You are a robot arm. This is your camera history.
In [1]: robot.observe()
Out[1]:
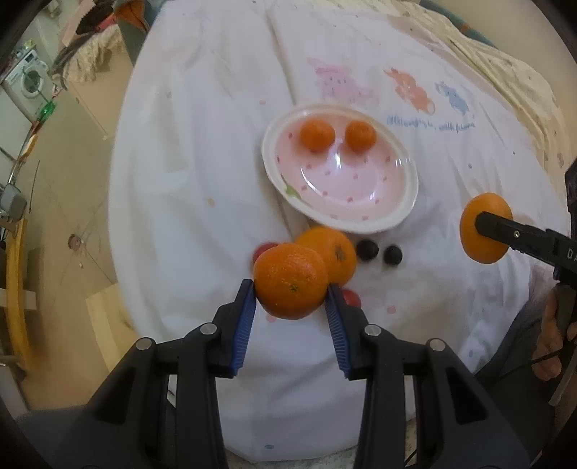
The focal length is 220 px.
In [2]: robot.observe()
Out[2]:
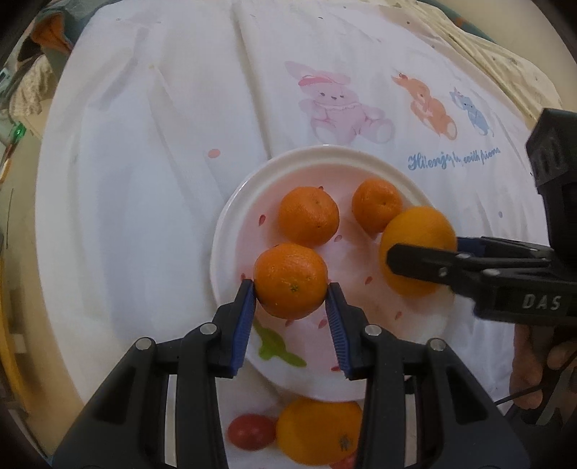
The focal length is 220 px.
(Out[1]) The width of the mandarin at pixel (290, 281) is 4.0 centimetres.
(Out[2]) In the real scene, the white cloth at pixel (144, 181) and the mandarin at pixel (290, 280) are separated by 14.5 centimetres, point to point.
